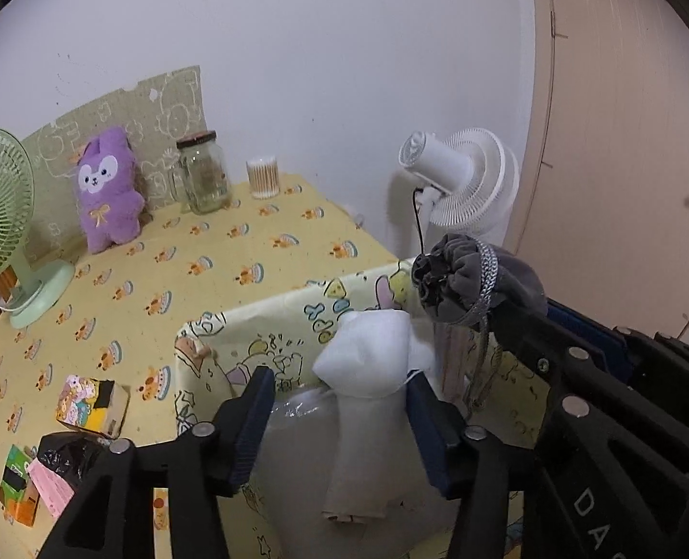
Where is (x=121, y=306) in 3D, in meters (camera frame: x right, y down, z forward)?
(-0.279, 0.030, 0.294)

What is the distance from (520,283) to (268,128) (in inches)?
23.54

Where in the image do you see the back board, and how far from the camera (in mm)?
(141, 120), 409 mm

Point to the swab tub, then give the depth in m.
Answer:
(262, 178), 0.496 m

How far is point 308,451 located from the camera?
0.170m

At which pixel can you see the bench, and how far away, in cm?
(218,269), 34.6 cm

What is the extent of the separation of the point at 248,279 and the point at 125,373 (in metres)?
0.172

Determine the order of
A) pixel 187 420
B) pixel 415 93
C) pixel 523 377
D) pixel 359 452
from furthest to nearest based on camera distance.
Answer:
pixel 415 93, pixel 523 377, pixel 359 452, pixel 187 420

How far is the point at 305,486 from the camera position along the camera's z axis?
152 millimetres

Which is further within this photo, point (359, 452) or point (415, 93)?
point (415, 93)

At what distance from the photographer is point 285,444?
173 millimetres

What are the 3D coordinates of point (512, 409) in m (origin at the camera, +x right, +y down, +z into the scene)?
(0.118, 0.088, 0.167)

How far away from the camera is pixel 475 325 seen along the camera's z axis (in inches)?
4.47

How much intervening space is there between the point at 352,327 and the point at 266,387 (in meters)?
0.043

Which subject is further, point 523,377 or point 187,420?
point 523,377

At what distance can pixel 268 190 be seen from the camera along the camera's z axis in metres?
0.515

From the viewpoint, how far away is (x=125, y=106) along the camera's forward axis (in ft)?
1.230

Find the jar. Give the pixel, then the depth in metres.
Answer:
(201, 173), 0.440 metres

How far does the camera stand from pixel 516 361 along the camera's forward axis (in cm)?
16.1

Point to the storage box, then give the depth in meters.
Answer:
(257, 327), 0.152 meters

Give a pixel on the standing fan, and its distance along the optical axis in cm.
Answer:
(468,178), 60.7 cm

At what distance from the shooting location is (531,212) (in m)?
0.968

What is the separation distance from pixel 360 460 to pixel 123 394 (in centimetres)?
21.4
